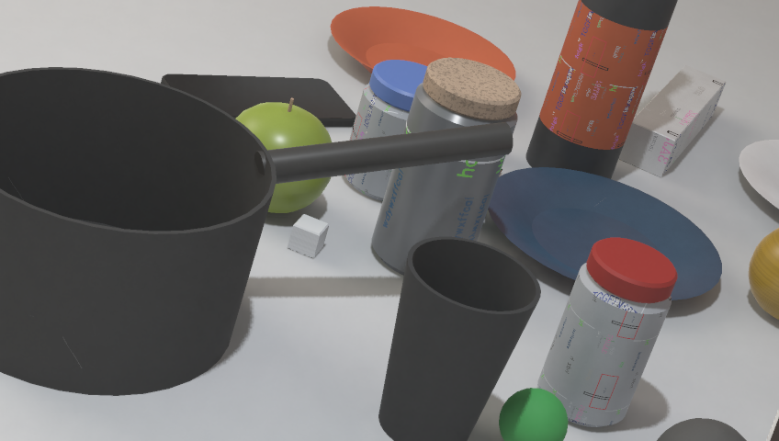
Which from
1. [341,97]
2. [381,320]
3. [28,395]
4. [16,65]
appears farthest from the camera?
[341,97]

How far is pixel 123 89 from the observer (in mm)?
1055

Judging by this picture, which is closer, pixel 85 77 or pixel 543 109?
pixel 85 77

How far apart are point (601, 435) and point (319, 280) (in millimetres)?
223

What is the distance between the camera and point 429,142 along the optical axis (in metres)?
1.043

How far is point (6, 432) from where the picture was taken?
89.2 cm

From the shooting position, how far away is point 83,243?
886 millimetres

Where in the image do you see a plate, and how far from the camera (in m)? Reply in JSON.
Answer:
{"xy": [592, 212], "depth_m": 1.314}

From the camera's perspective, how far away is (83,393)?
93.9cm

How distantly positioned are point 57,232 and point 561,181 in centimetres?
55.1

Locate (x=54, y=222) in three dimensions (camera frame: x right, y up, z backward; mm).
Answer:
(-183, -1, -881)

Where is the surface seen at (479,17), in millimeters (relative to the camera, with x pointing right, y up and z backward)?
(92, 207, -1644)

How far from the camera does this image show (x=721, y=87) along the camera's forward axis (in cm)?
154.6

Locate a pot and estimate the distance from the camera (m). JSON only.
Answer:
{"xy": [152, 178], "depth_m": 1.081}

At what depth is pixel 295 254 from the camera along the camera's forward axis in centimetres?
114.0

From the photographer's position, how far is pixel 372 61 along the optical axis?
1.465 m

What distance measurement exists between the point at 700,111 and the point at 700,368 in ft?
1.282

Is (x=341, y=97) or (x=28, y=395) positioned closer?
(x=28, y=395)

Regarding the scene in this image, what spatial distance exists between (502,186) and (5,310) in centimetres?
48.6
